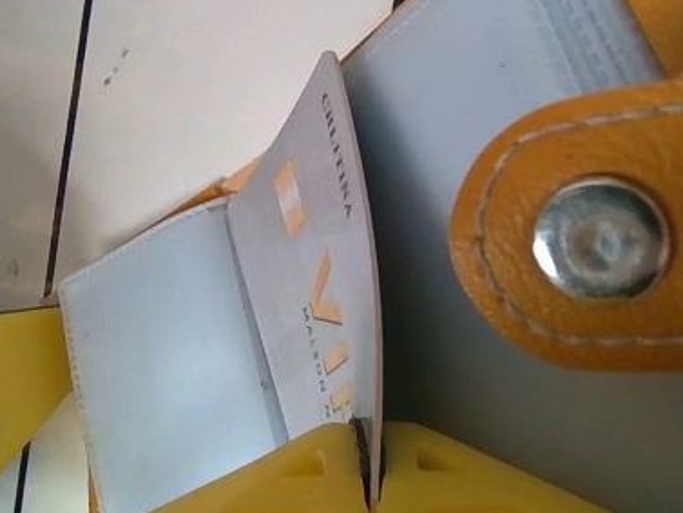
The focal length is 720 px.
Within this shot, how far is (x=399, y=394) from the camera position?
9.5 cm

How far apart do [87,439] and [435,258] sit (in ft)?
0.331

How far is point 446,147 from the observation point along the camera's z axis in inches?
3.22

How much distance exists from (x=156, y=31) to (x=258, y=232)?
2.43 inches

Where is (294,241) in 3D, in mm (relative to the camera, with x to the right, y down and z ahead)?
(-7, -2, 112)

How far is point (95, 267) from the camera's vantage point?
156 mm

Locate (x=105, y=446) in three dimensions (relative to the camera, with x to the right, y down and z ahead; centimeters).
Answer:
(-4.8, 3.9, 15.0)

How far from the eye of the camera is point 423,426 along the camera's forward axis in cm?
9.4

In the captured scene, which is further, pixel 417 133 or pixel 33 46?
pixel 33 46

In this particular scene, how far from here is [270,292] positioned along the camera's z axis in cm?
12.4

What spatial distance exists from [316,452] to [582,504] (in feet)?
0.096

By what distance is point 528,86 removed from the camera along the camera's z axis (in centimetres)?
7.3

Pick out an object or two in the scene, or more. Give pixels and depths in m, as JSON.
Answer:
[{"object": "whitish VIP credit card", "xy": [321, 252], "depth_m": 0.102}]

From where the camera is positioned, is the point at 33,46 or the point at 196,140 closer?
the point at 196,140

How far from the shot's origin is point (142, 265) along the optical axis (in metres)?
0.149

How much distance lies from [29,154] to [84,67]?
34mm

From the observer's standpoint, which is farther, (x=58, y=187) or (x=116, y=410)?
(x=58, y=187)

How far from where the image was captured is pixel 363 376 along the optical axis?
9.0cm
